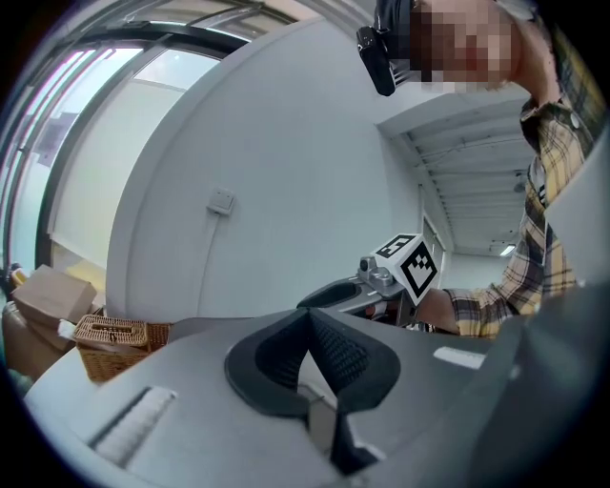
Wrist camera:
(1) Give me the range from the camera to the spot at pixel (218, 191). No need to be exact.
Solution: 45 centimetres
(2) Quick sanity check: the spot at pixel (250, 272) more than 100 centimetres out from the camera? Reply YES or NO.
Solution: NO
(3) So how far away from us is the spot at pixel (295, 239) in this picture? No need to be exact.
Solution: 64 centimetres
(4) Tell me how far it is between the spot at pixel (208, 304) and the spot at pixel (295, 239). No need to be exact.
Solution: 45 centimetres
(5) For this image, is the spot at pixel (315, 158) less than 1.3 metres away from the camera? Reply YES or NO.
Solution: YES
